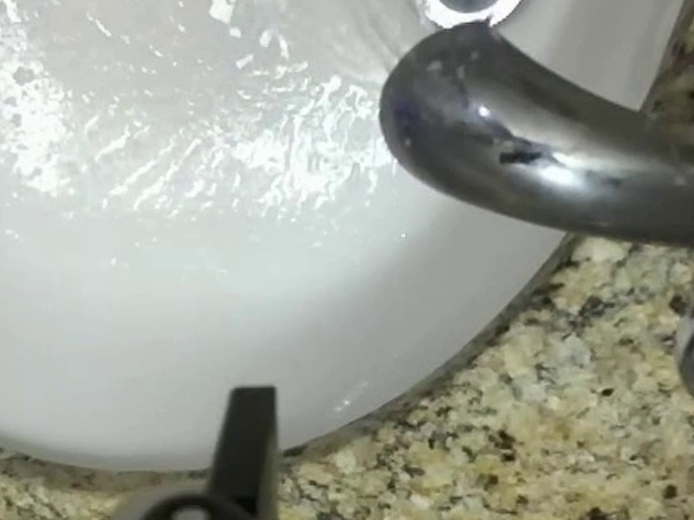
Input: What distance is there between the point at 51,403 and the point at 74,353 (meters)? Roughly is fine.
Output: 0.02
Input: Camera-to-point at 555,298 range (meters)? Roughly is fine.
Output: 0.32
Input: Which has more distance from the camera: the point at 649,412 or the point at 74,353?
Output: point at 74,353
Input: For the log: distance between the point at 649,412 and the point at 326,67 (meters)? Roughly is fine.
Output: 0.20
